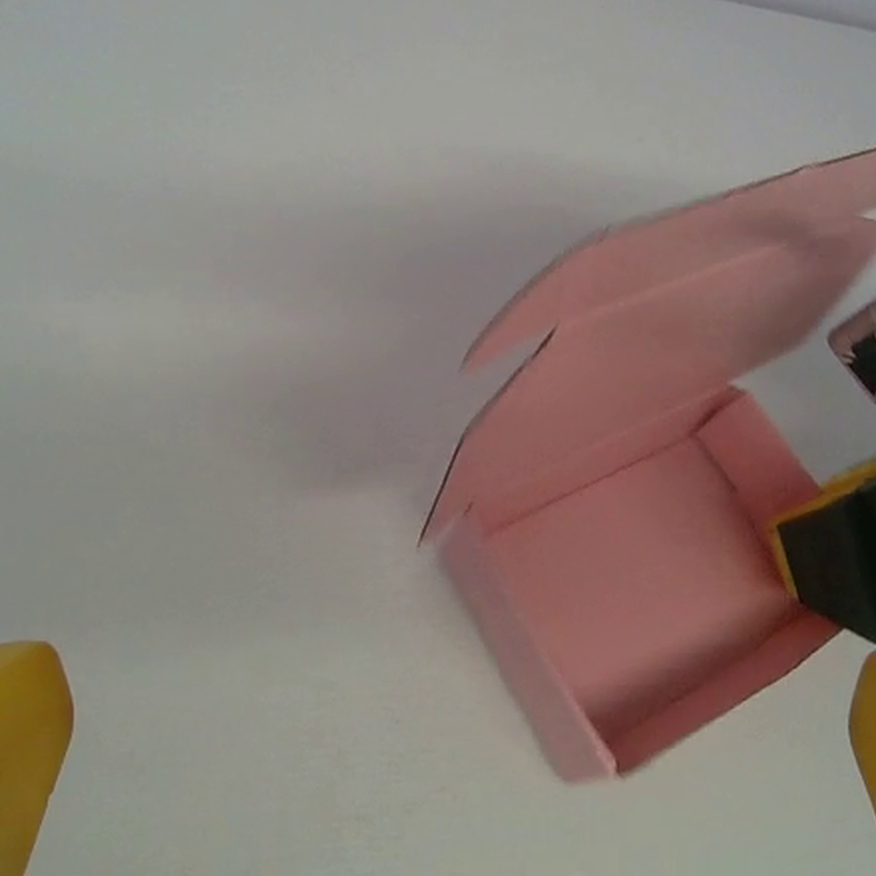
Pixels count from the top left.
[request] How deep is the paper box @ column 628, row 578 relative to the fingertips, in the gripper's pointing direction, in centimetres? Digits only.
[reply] 19.8
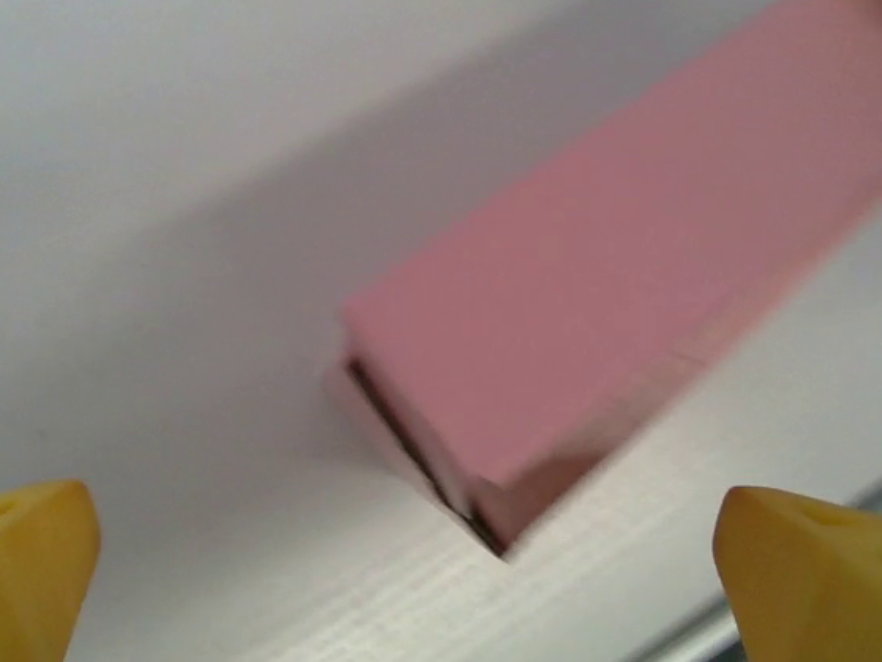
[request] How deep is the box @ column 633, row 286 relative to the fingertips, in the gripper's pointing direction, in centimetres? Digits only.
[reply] 2.9
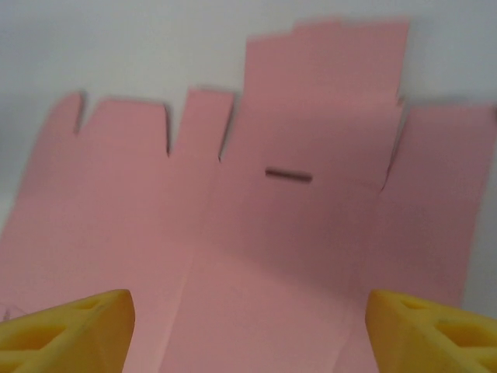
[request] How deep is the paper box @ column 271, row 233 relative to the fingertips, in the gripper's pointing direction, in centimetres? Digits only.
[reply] 7.5
